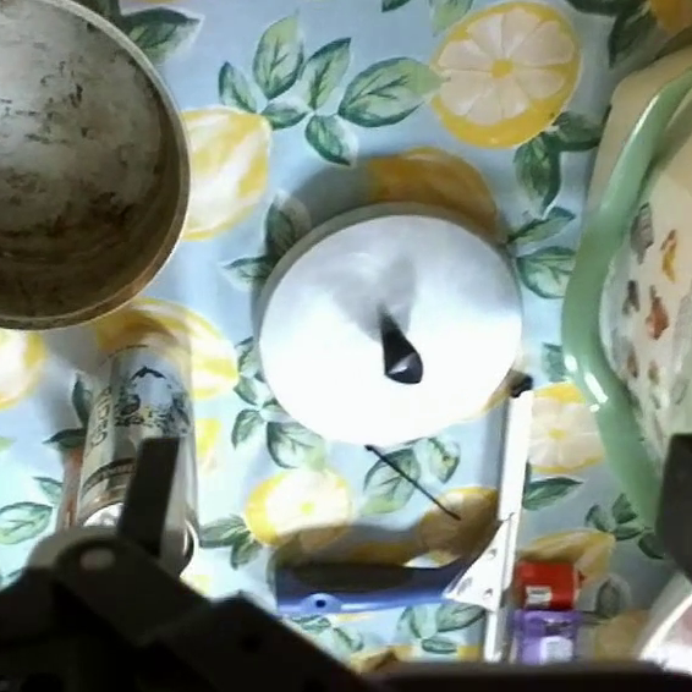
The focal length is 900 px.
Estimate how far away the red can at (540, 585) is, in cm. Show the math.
True span ≈ 4.7 cm
Edge pixels: (513, 584), (578, 587)
Span in pixels = √((578 − 513)² + (587 − 584)²) = 65 px
Distance = focal length × true span ÷ span in pixels = 900 × 4.7 ÷ 65 = 65.1 cm
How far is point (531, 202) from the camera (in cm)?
49.8
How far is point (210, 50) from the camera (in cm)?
44.1
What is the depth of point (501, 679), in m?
0.09
